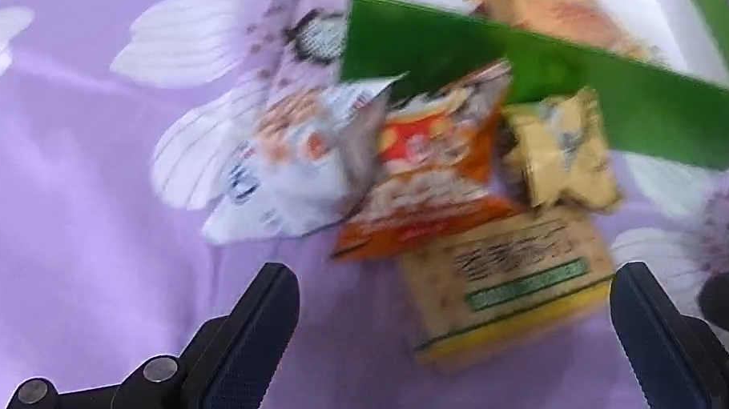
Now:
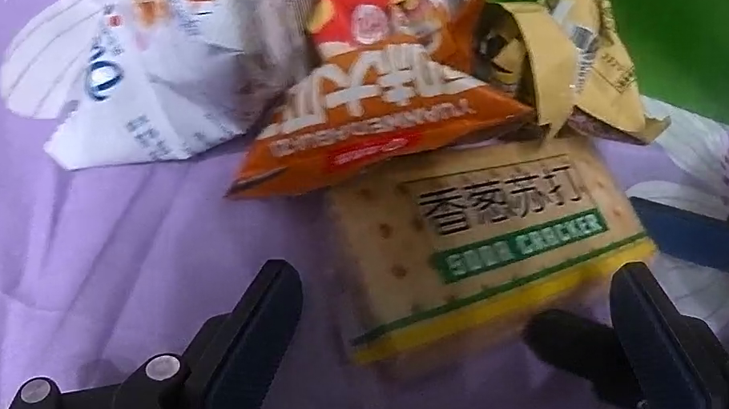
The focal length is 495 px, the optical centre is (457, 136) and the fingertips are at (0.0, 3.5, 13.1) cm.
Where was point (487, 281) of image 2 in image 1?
[503, 309]
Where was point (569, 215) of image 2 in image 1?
[561, 263]
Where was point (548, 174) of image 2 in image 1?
[547, 234]
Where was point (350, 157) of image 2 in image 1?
[410, 235]
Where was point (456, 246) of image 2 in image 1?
[481, 288]
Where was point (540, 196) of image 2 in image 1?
[540, 251]
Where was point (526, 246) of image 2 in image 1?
[529, 285]
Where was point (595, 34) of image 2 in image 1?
[579, 133]
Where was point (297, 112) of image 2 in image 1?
[374, 208]
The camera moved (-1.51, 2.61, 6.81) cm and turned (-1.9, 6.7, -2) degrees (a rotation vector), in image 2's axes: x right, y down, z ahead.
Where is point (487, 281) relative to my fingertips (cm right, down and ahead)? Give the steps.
Match in image 1: (503, 309)
Lens distortion: small
Without the rotation = (503, 309) rotated by (1.9, -6.7, 2) degrees = (439, 291)
Shift in x = 439 − 487 = -48 px
Pixels from centre = 439 − 457 = -18 px
Depth = (focal length × move right − pixels from centre × move ahead) / shift = (495 × (-1.51) − (-18) × 6.81) / (-48) = (-747.45 − (-122.58)) / (-48) = -624.87 / (-48) = 13.0 cm
Right of the camera = (x − centre x) × depth / focal length = (487 − 457) × 13.0 / 495 = 0.8 cm
Down from the camera = (y − centre y) × depth / focal length = (281 − 136) × 13.0 / 495 = 3.8 cm
Offset = (right, down, depth) − fingertips = (0.8, 3.8, 13.0) − (0.0, 3.5, 13.1) = (0.8, 0.3, -0.1) cm
Between the fingers? yes
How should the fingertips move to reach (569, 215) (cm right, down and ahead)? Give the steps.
Match in image 1: (561, 263)
Lens distortion: small
Without the rotation = (561, 263) rotated by (1.9, -6.7, 2) degrees = (497, 246)
Shift in x = 497 − 569 = -72 px
Pixels from centre = 497 − 457 = 40 px
Depth = (focal length × move right − pixels from centre × move ahead) / shift = (495 × (-1.51) − 40 × 6.81) / (-72) = (-747.45 − 272.4) / (-72) = -1019.85 / (-72) = 14.2 cm
Right of the camera = (x − centre x) × depth / focal length = (569 − 457) × 14.2 / 495 = 3.2 cm
Down from the camera = (y − centre y) × depth / focal length = (215 − 136) × 14.2 / 495 = 2.3 cm
Offset = (right, down, depth) − fingertips = (3.2, 2.3, 14.2) − (0.0, 3.5, 13.1) = (3.2, -1.2, 1.1) cm
Between the fingers? maybe
